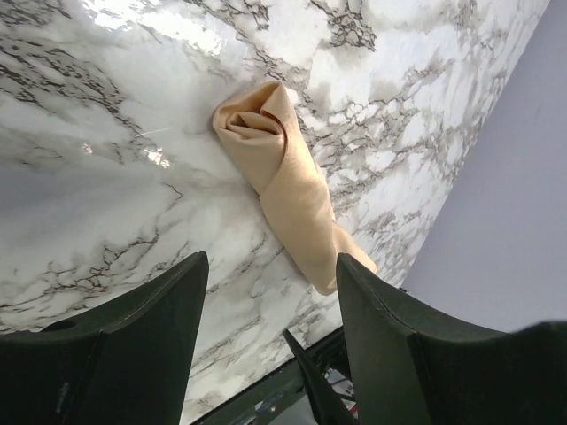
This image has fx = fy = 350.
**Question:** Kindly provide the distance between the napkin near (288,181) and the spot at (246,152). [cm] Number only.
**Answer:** 3.3

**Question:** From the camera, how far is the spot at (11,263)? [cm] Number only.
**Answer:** 14.4

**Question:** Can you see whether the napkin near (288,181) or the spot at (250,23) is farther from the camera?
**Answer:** napkin near (288,181)

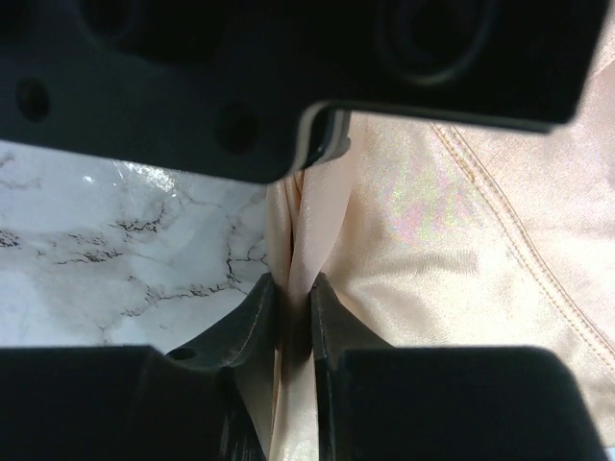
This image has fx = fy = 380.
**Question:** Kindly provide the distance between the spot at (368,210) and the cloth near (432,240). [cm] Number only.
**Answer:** 3.1

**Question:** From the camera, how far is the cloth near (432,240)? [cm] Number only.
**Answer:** 15.3

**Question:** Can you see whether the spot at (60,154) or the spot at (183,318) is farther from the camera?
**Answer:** spot at (183,318)

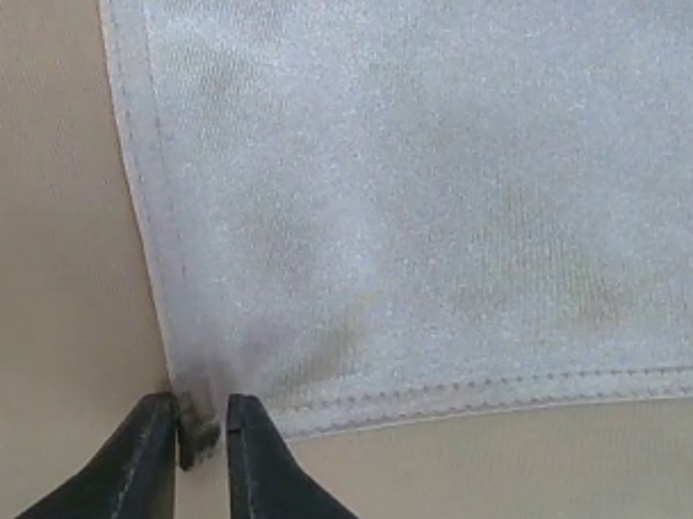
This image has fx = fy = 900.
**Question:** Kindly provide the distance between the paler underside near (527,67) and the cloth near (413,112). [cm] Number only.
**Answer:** 2.0

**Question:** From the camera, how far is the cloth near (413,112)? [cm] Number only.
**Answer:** 15.2

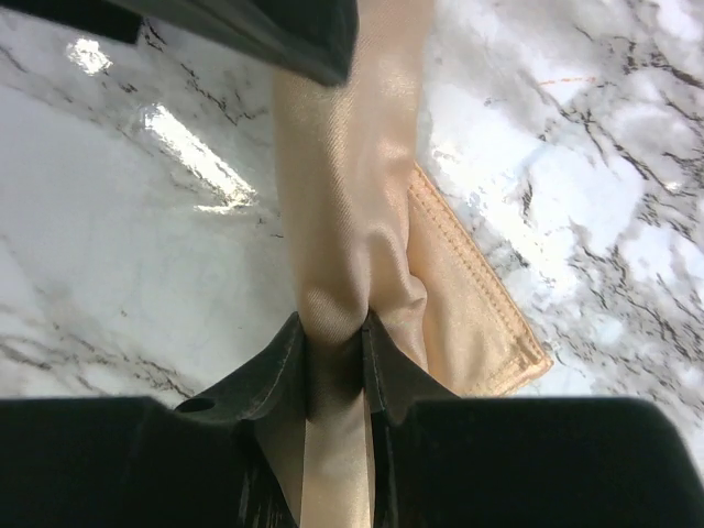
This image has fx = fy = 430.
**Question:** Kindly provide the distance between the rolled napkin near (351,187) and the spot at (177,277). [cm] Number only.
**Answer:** 8.0

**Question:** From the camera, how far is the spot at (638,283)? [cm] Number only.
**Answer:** 15.5

